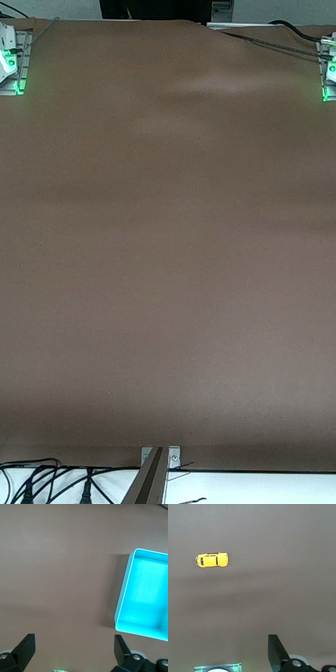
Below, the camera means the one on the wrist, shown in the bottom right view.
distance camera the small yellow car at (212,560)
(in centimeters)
Around 57.0 centimeters
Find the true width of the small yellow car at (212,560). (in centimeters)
Around 4.3 centimeters
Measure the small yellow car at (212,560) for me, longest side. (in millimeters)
Around 109 millimeters
